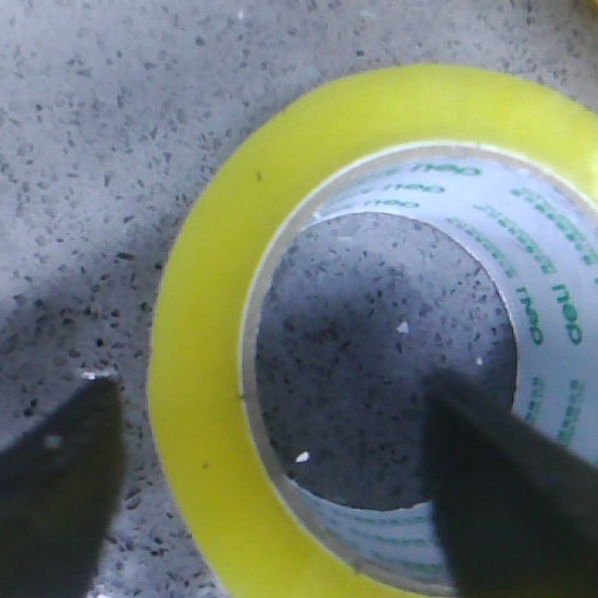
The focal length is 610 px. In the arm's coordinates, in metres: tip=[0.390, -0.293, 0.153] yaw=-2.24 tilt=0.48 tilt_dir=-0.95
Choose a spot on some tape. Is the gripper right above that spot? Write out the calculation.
Tape: at (485, 156)
Spot straight below the gripper: (269, 448)
Offset right in the image ≈ 0.035 m
Offset up in the image ≈ 0.054 m
Image right, in the arm's axes = (cos(yaw), sin(yaw)) = (cos(-2.24), sin(-2.24)) = (-0.620, -0.784)
Image up, in the arm's axes = (-sin(yaw), cos(yaw)) = (0.784, -0.620)
Move = offset right × image right + offset up × image up = 0.035 × (-0.620, -0.784) + 0.054 × (0.784, -0.620) = (0.021, -0.061) m
Goal = tip + move = (0.390, -0.293) + (0.021, -0.061) = (0.411, -0.354) m
Length of the move = √(0.021² + (-0.061)²) = 0.065 m
Lined up (within 0.02 m)? 0.065 ≥ 0.02, so no
